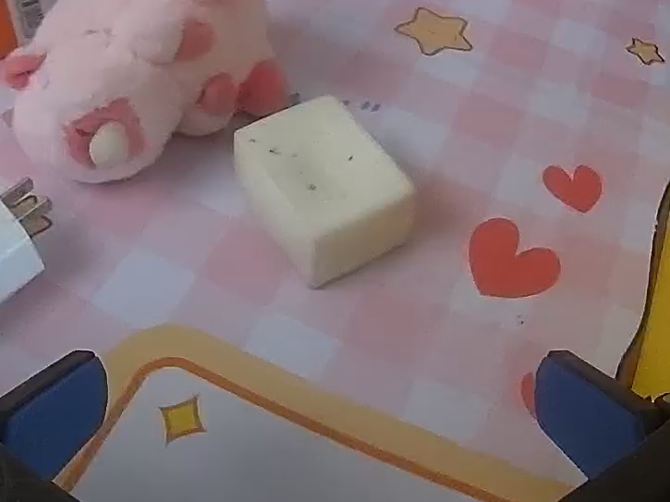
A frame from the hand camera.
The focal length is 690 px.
**If this photo were mirrored horizontally, would the white eraser block at <317, 177> appear to the right or left of the pink pig toy?**
left

**Does nudging the white eraser block at <317, 177> toward the left edge of the picture mean closing in on the pink pig toy sideways?**
yes

**In pixel coordinates with the origin at the top-left and y increasing downward, which has the larger y value: the pink pig toy or the white eraser block at <317, 177>?**
the white eraser block

